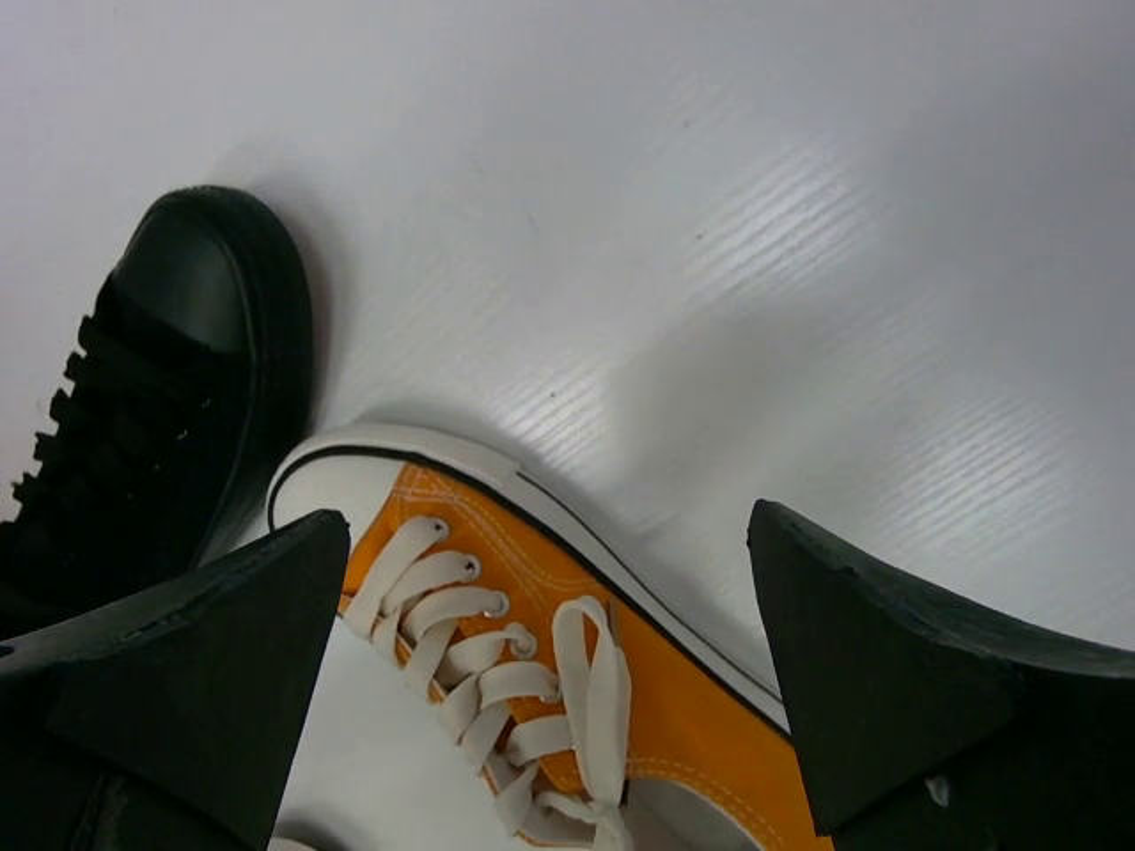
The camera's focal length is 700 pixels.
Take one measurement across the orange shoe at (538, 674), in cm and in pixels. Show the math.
Real size ≈ 8.3 cm
Opposite edges: (465, 756), (630, 573)
Size in pixels = √((630 − 465)² + (756 − 573)²) = 246 px
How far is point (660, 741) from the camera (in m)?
0.23
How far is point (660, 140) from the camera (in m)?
0.24
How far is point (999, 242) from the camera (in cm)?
22.3
